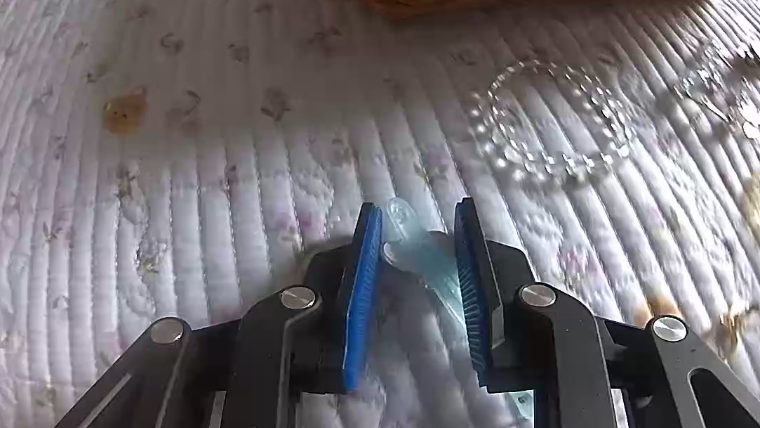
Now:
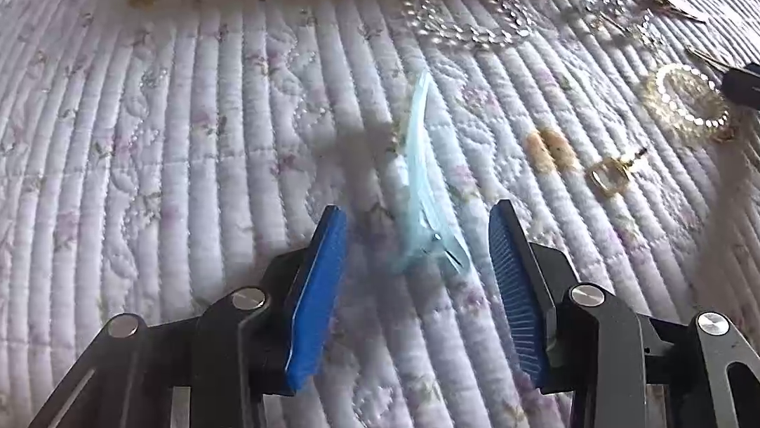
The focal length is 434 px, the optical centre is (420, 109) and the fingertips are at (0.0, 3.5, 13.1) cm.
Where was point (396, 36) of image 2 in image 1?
[467, 175]
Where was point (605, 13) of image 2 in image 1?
[704, 93]
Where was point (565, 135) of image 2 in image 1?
[674, 299]
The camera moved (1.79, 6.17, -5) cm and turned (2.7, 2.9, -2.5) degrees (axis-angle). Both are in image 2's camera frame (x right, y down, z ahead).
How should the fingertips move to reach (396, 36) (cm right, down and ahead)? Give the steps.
Match in image 1: (467, 175)
Lens distortion: small
Corrected for the turn = (467, 175) rotated by (-2.7, -2.9, 2.5) degrees = (442, 197)
Shift in y = 197 − 36 = 161 px
Pixels from centre = 197 − 109 = 88 px
Depth = (focal length × move down − pixels from centre × move ahead) ÷ shift = (434 × 6.17 − 88 × (-5)) ÷ 161 = (2677.78 − (-440)) ÷ 161 = 3117.78 ÷ 161 = 19.4 cm
Right of the camera = (x − centre x) × depth ÷ focal length = (396 − 420) × 19.4 ÷ 434 = -1.1 cm
Down from the camera = (y − centre y) × depth ÷ focal length = (36 − 109) × 19.4 ÷ 434 = -3.3 cm
Offset = (right, down, depth) − fingertips = (-1.1, -3.3, 19.4) − (0.0, 3.5, 13.1) = (-1.1, -6.8, 6.3) cm
Is that point where the fingertips would close? no
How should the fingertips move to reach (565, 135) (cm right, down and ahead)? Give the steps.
Match in image 1: (674, 299)
Lens distortion: too large to triangulate
Depth ≈ 16.8 cm
Right of the camera ≈ 5.9 cm
Down from the camera ≈ 1.1 cm
Offset = (right, down, depth) − fingertips = (5.9, 1.1, 16.8) − (0.0, 3.5, 13.1) = (5.9, -2.4, 3.7) cm
Is that point where the fingertips would close? no
